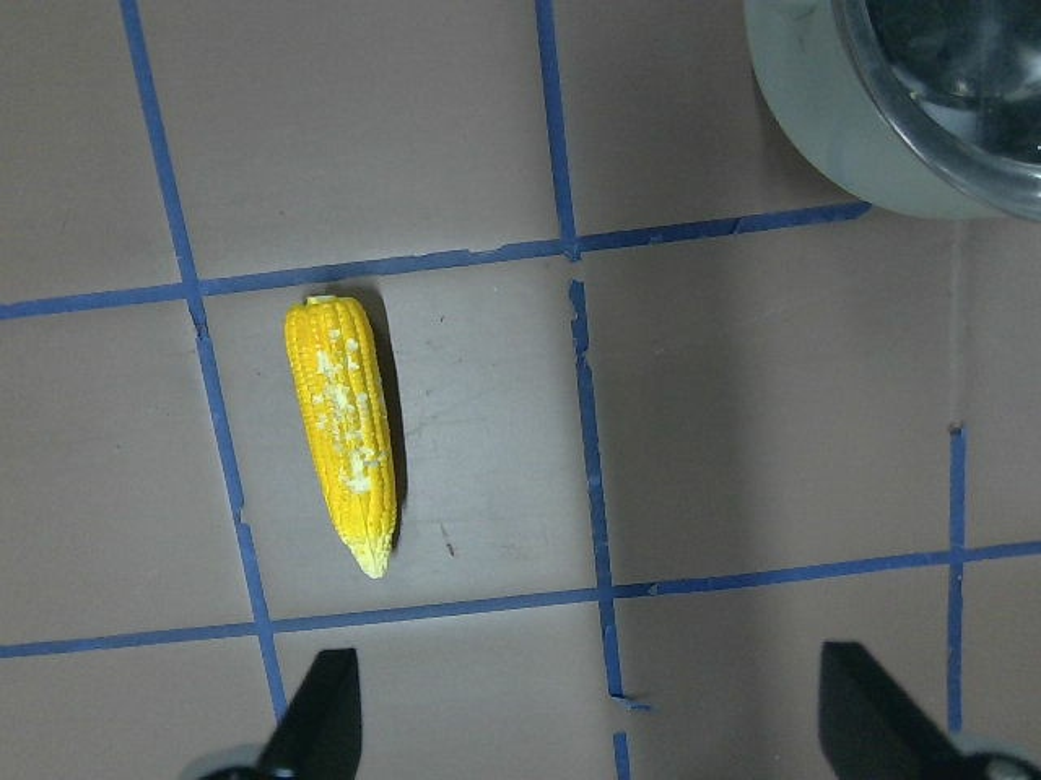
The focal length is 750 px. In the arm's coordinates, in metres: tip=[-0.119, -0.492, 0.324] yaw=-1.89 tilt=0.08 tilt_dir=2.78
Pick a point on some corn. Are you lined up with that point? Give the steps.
Corn: pixel (331, 348)
Going straight down, the gripper lands at: (549, 385)
Gap right in the picture ≈ -0.126 m
Gap up in the picture ≈ 0.033 m
Picture right, in the arm's axes = (cos(yaw), sin(yaw)) = (cos(-1.89), sin(-1.89)) = (-0.314, -0.949)
Picture up, in the arm's axes = (-sin(yaw), cos(yaw)) = (0.949, -0.314)
Move = gap right × picture right + gap up × picture up = -0.126 × (-0.314, -0.949) + 0.033 × (0.949, -0.314) = (0.071, 0.109) m
Target = tip + move = (-0.119, -0.492) + (0.071, 0.109) = (-0.048, -0.383) m
Distance to move = √(0.071² + 0.109²) = 0.130 m
Lined up (within 0.02 m)? 0.130 ≥ 0.02, so no
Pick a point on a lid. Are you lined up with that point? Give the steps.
Lid: pixel (949, 69)
Going straight down, the gripper lands at: (549, 385)
Gap right in the picture ≈ 0.214 m
Gap up in the picture ≈ 0.177 m
Picture right, in the arm's axes = (cos(yaw), sin(yaw)) = (cos(-1.89), sin(-1.89)) = (-0.314, -0.949)
Picture up, in the arm's axes = (-sin(yaw), cos(yaw)) = (0.949, -0.314)
Move = gap right × picture right + gap up × picture up = 0.214 × (-0.314, -0.949) + 0.177 × (0.949, -0.314) = (0.101, -0.259) m
Target = tip + move = (-0.119, -0.492) + (0.101, -0.259) = (-0.018, -0.751) m
Distance to move = √(0.101² + (-0.259)²) = 0.278 m
Lined up (within 0.02 m)? 0.278 ≥ 0.02, so no
